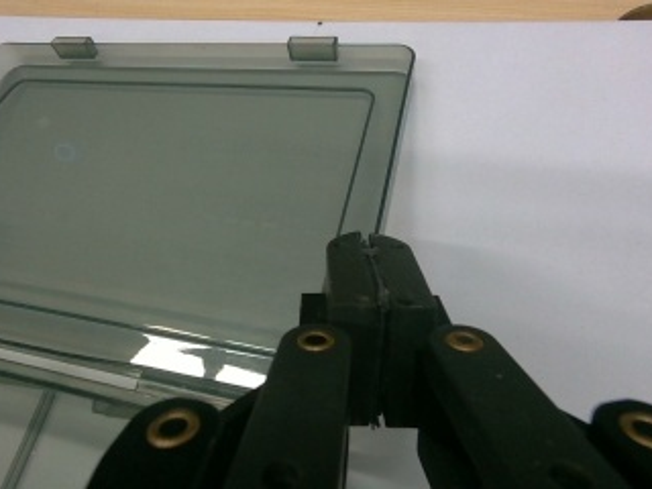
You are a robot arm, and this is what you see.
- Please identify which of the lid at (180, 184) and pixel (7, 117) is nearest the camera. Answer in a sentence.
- When the lid at (180, 184) and pixel (7, 117) are compared by distance to the camera, the closer is the lid at (180, 184).
